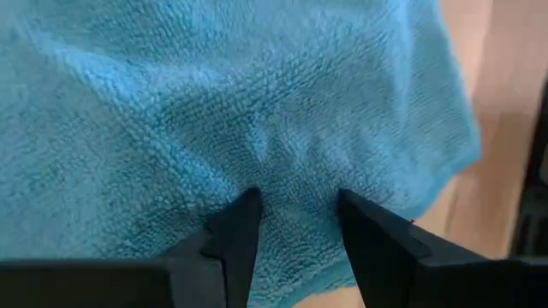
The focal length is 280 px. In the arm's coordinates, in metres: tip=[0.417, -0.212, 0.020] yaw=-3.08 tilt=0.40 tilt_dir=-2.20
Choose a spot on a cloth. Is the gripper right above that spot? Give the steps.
Cloth: at (294, 185)
Where the gripper would land: (301, 204)
Error right in the image ~ -0.003 m
Error up in the image ~ 0.008 m
Image right, in the arm's axes = (cos(yaw), sin(yaw)) = (cos(-3.08), sin(-3.08)) = (-0.998, -0.062)
Image up, in the arm's axes = (-sin(yaw), cos(yaw)) = (0.062, -0.998)
Move = error right * image right + error up * image up = -0.003 * (-0.998, -0.062) + 0.008 * (0.062, -0.998) = (0.003, -0.008) m
Target = tip + move = (0.417, -0.212) + (0.003, -0.008) = (0.420, -0.220) m
Length of the move = sqrt(0.003**2 + (-0.008)**2) = 0.009 m
Lined up (within 0.02 m)? 0.009 < 0.02, so yes
